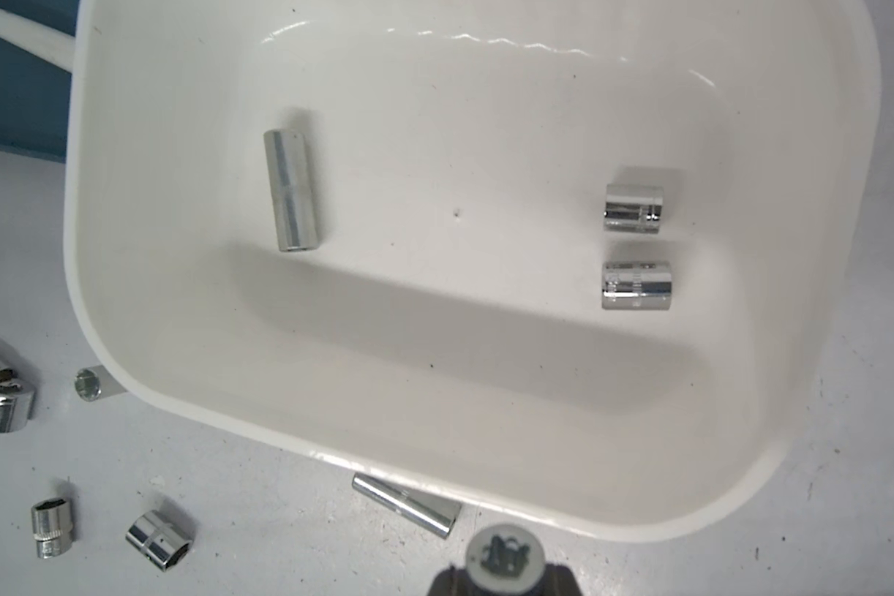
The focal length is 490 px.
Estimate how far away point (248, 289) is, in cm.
23.2
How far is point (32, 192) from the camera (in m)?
0.254
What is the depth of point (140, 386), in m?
0.174
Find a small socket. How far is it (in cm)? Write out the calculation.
Pixel: (52, 513)
Edge pixels: (50, 499), (55, 556)
Span in pixels = √((55 − 50)² + (556 − 499)²) = 57 px
Actual span ≈ 2.8 cm
Depth = focal length × actual span / span in pixels = 490 × 2.8 / 57 = 24.1 cm
